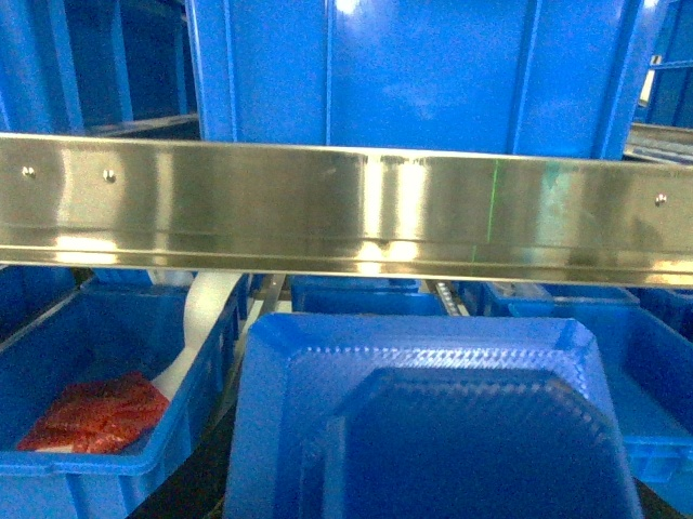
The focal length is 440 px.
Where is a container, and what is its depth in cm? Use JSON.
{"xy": [403, 394], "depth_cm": 7.0}
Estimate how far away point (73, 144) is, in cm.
28.8
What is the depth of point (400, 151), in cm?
29.8
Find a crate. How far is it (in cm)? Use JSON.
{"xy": [340, 72], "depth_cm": 29.3}
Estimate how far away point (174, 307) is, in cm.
96.2
